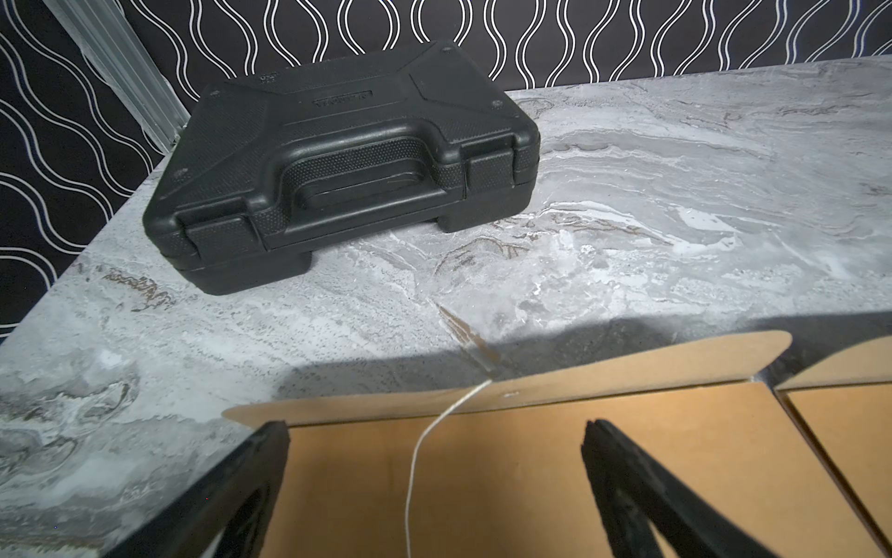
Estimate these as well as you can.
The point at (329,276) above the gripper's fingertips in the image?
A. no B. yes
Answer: B. yes
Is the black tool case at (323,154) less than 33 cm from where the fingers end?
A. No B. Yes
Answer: B. Yes
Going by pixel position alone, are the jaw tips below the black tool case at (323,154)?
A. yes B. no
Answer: A. yes
